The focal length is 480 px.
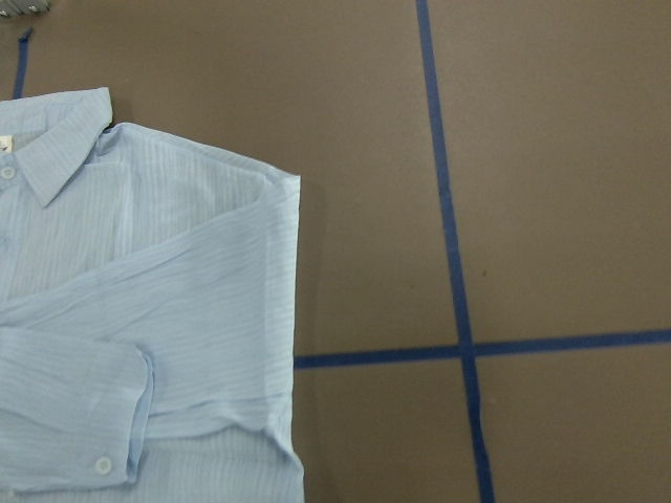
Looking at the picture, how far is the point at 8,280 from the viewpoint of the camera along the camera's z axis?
420mm

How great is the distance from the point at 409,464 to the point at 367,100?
11.63 inches

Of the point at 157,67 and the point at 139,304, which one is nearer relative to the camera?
the point at 139,304

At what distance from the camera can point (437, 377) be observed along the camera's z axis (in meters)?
0.35

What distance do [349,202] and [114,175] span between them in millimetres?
216

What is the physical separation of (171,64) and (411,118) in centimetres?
23.7

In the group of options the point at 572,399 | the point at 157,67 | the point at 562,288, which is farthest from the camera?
the point at 157,67

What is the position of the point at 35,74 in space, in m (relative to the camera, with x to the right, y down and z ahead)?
(-0.301, -0.175, 0.482)

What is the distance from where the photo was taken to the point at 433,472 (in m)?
0.34

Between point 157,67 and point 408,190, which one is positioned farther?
point 157,67

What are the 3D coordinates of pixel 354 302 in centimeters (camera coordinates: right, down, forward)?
(1.4, 4.1, 37.6)

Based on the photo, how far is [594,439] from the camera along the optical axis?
1.074ft

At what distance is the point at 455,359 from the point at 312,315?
11.2cm

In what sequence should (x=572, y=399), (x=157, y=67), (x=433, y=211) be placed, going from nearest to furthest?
1. (x=572, y=399)
2. (x=433, y=211)
3. (x=157, y=67)

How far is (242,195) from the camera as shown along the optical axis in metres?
0.41

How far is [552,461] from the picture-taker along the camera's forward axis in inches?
12.87

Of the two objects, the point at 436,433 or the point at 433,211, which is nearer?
the point at 436,433

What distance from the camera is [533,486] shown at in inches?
12.76

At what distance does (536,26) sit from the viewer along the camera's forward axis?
16.64 inches

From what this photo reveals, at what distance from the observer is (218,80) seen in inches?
17.76

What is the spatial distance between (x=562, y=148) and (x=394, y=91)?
0.15 metres

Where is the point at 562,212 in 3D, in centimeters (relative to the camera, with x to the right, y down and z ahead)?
(17.4, -2.9, 37.4)

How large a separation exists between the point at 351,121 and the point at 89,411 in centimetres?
31.6
